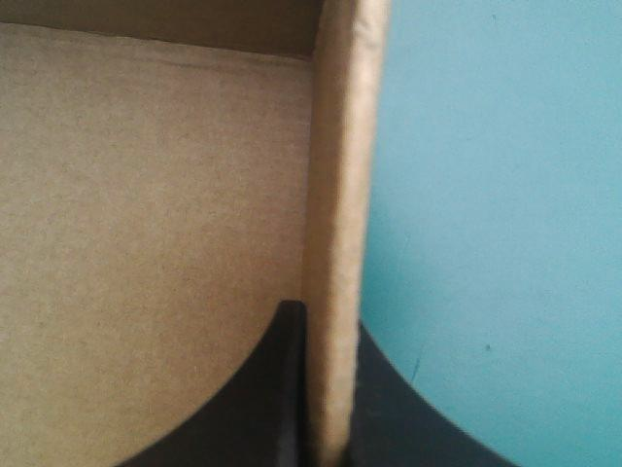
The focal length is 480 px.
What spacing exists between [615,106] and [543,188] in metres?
0.055

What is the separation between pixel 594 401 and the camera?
242 mm

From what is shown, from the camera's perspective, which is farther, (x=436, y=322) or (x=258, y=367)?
(x=436, y=322)

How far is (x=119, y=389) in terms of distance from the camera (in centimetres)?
15.0

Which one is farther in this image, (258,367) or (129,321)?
(129,321)

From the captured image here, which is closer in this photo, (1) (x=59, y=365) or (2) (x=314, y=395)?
(2) (x=314, y=395)

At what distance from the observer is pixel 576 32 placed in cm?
24.8

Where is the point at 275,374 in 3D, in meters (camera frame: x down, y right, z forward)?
(0.029, -0.006, 0.085)

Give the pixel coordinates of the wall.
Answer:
(339, 175)

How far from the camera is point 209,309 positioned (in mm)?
149

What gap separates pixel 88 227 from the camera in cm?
14.5

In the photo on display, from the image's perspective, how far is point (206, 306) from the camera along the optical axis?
0.490 ft

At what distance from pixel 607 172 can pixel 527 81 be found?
0.061 metres

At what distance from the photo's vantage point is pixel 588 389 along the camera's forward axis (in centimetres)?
24.2

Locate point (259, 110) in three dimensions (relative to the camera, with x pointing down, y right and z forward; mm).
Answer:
(-30, -15, 146)

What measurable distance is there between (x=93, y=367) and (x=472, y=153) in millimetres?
198

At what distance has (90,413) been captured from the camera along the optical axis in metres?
0.151

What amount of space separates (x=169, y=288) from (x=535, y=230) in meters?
0.186
